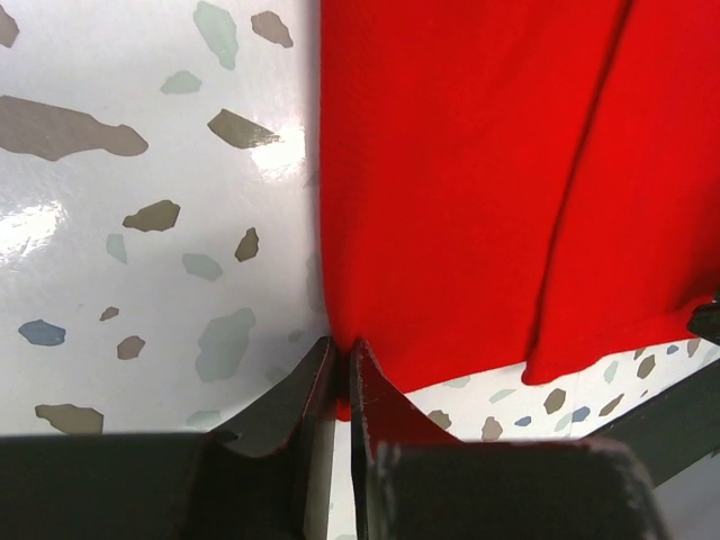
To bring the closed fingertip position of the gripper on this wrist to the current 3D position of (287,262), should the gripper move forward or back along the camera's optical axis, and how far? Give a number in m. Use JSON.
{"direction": "back", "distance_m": 0.018}

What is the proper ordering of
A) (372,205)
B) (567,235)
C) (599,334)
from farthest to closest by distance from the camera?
(599,334) → (567,235) → (372,205)

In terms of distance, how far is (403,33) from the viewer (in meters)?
0.11

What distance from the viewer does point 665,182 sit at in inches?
7.08

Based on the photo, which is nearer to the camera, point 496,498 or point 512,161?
point 496,498

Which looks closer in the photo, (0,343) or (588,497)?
(588,497)

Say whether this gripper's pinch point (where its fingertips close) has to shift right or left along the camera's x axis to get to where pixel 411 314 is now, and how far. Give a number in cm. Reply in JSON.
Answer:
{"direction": "right", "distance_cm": 2.3}

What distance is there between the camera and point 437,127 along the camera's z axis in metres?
0.13

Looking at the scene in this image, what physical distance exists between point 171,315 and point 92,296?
20mm

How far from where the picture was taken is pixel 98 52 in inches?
3.56

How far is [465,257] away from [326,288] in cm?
5.0

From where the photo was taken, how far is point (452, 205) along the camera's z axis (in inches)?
5.54

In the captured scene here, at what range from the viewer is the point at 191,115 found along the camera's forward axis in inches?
4.04

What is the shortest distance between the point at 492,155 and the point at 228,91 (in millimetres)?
81

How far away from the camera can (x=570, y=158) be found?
153mm

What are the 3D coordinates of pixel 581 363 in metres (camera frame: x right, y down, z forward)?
(0.101, 0.043, 0.207)

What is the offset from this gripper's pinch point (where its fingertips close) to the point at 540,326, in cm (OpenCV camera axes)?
(8.1, -0.2, 3.4)

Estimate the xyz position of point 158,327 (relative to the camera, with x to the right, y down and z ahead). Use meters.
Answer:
(-0.059, 0.015, 0.123)

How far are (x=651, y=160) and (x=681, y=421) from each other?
229 millimetres

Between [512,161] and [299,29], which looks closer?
[299,29]

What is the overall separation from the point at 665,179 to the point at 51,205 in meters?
0.21

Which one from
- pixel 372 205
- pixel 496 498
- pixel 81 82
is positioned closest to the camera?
pixel 496 498

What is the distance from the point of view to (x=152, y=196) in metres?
0.11

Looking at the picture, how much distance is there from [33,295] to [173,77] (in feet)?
0.21

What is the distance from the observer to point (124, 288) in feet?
0.38

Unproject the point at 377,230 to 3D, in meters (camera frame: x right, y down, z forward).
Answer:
(0.003, -0.013, 0.131)

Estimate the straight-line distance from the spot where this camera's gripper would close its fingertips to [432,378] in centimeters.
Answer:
4.4
